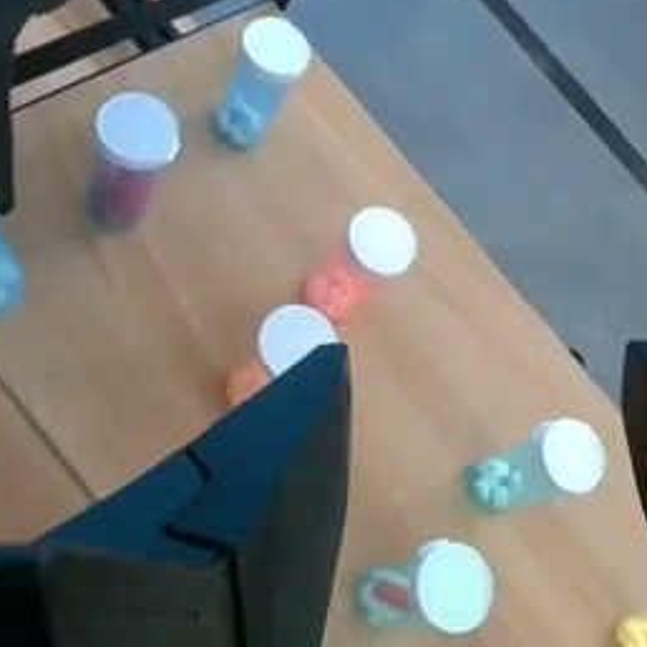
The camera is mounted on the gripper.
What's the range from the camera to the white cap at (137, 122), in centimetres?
about 27 cm
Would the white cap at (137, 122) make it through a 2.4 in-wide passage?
yes
